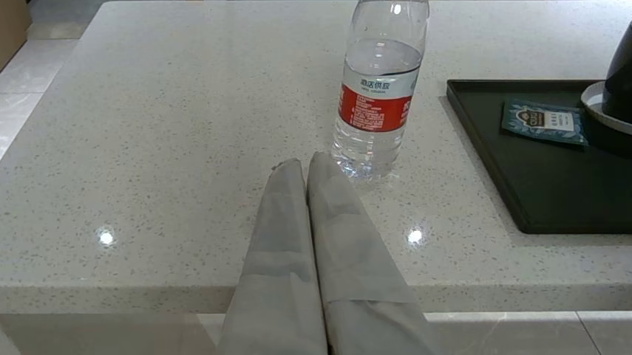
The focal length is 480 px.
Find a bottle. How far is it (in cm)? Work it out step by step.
Pixel: (381, 71)
Edge pixels: (346, 49), (422, 62)
Span in the image = √((422 − 346)² + (62 − 49)²) = 77 px
Actual span ≈ 6.2 cm
Depth = focal length × actual span ÷ span in the image = 480 × 6.2 ÷ 77 = 38.6 cm
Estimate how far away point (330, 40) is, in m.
0.679
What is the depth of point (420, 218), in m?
0.431
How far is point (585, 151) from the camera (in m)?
0.492
